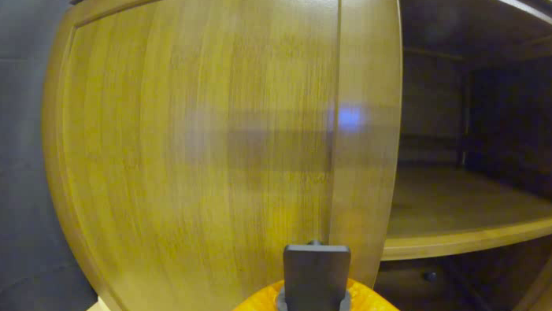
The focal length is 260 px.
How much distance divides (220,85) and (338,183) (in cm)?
8.6

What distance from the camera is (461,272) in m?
0.403

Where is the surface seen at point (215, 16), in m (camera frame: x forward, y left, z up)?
(0.120, 0.037, 0.088)

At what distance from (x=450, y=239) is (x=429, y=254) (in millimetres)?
23

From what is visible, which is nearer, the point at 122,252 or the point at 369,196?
the point at 369,196

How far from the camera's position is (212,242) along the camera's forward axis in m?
0.151

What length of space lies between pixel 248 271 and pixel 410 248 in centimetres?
11.5

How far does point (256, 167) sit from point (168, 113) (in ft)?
0.207

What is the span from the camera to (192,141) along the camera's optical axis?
0.138m

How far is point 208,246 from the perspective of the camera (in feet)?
0.500

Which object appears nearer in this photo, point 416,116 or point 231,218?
point 231,218

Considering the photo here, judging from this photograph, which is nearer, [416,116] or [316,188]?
[316,188]

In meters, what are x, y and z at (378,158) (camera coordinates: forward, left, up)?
(0.123, -0.053, -0.002)

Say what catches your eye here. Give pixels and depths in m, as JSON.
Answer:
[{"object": "flat dark handle", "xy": [315, 266], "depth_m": 0.096}, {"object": "wooden shelf", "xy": [468, 215], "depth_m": 0.184}]

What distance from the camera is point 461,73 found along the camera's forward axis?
0.403 m

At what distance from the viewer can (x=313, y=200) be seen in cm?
13.4

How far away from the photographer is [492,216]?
171 mm

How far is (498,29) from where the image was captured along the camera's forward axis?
0.524 feet
